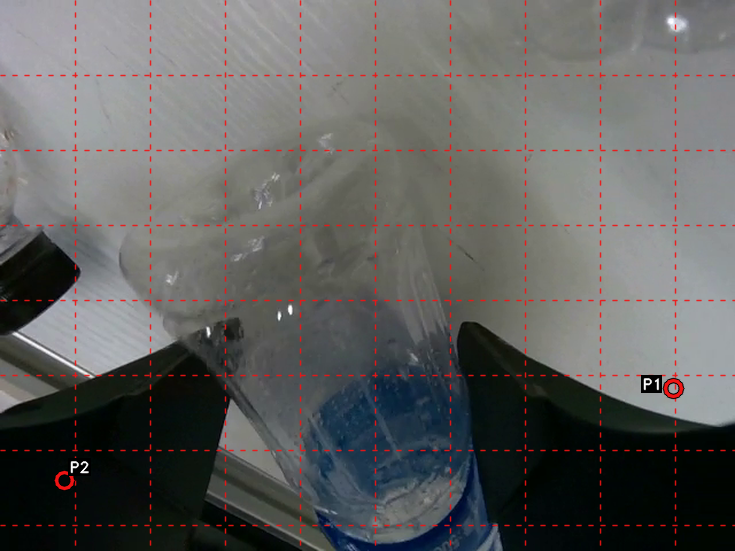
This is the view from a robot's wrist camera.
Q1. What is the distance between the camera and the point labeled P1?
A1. Roughly 16.5 centimeters

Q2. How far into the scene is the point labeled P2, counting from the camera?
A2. Roughly 6.4 centimeters

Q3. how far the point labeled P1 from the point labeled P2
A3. Roughly 18.7 centimeters

